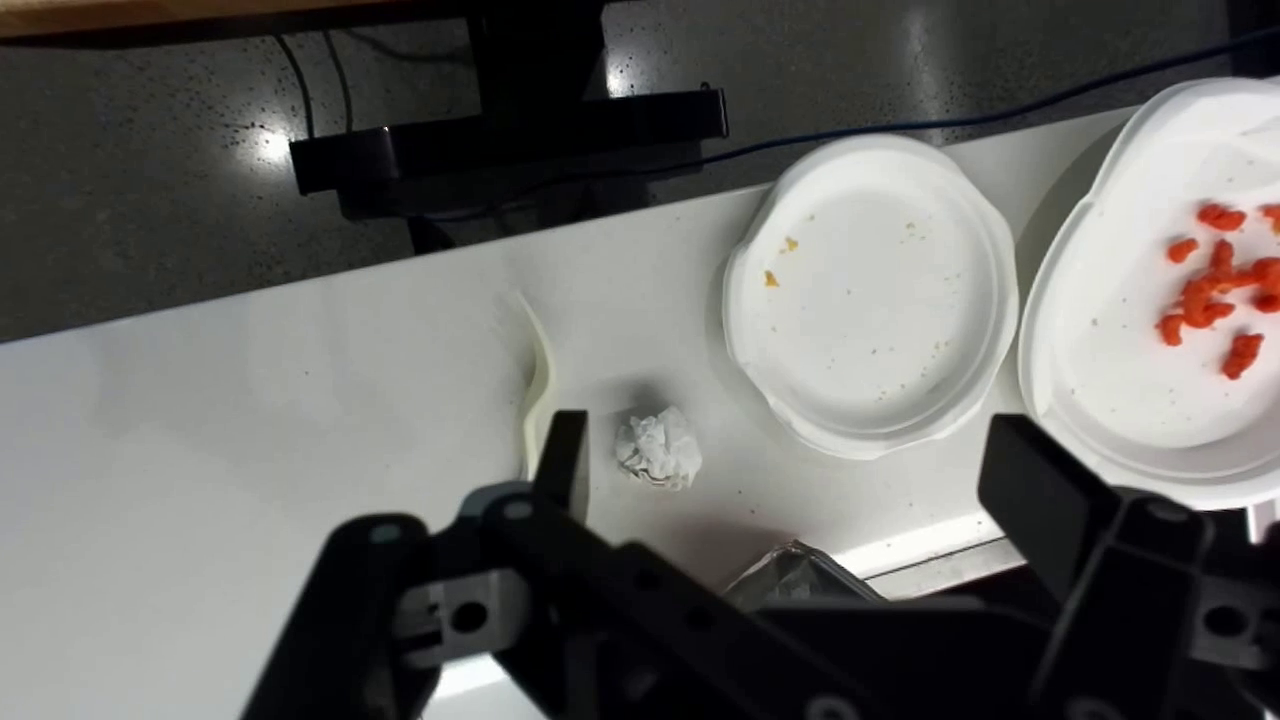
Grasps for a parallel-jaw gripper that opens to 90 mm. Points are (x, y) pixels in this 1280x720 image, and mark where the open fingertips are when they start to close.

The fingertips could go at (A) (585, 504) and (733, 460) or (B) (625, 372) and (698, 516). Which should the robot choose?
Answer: B

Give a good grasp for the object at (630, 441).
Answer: [[578, 462], [730, 434]]

